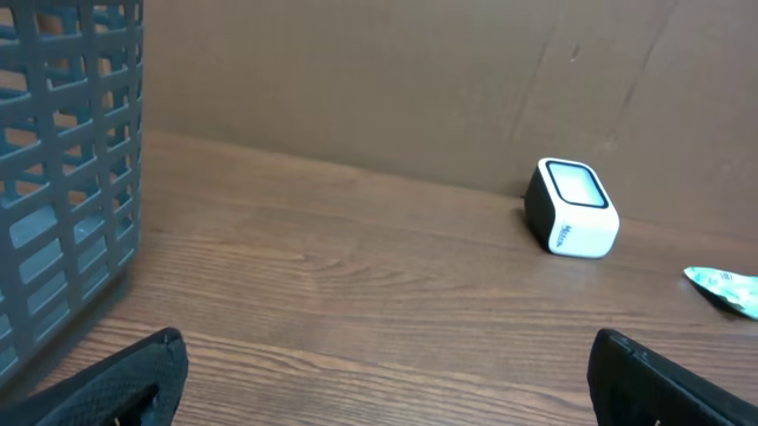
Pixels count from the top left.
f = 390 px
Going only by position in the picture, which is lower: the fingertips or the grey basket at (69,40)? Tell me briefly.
In the picture, the fingertips appear lower than the grey basket at (69,40).
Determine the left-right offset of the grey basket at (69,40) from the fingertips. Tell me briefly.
About 15.0 centimetres to the left, I think.
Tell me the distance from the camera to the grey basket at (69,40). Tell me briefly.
18.3 centimetres.
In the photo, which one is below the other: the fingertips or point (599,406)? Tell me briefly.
In the photo, point (599,406) is below the fingertips.
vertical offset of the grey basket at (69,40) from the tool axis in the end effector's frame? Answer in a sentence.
You'd move 6.7 centimetres up.
